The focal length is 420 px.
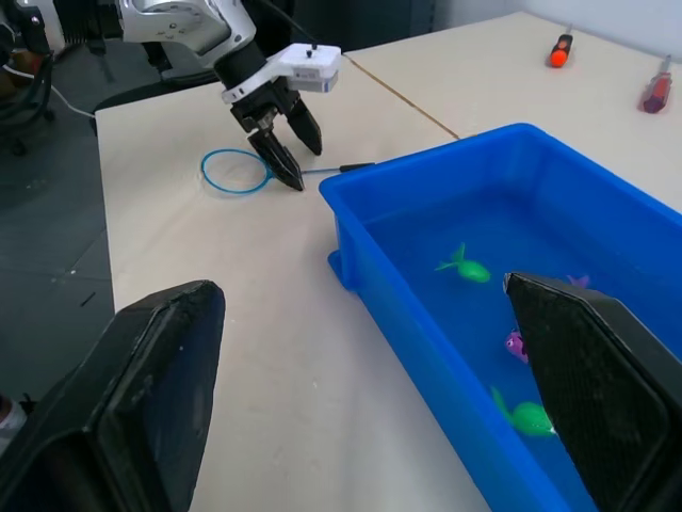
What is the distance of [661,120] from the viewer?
0.490 metres

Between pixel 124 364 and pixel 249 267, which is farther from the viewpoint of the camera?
pixel 249 267

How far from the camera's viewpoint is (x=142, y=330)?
0.217 ft

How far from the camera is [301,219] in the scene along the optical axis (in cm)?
38.2

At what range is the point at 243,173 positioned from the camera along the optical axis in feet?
1.441

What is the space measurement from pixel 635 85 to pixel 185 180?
1.933 ft

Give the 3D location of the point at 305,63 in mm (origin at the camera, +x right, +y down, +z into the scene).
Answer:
(-31, -163, 357)

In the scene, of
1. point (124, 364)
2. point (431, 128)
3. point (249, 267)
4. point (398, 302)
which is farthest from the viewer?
point (431, 128)

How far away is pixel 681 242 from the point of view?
0.255m

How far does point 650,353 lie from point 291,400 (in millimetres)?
231

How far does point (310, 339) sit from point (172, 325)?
0.748 feet

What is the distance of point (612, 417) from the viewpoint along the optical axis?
63 millimetres

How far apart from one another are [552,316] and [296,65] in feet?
1.108

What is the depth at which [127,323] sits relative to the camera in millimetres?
67

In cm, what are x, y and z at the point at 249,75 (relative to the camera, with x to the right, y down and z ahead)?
(-7.9, -15.5, 36.3)

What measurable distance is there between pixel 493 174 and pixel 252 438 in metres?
0.277

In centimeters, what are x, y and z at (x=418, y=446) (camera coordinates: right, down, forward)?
(4.5, 11.2, 23.9)

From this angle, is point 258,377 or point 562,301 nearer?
point 562,301

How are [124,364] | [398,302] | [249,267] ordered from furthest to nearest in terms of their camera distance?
[249,267] → [398,302] → [124,364]

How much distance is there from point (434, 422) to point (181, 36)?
34.1 cm

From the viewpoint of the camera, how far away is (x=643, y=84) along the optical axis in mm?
552

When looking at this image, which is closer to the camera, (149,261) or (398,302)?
(398,302)

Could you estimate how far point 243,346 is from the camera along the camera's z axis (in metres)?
0.295
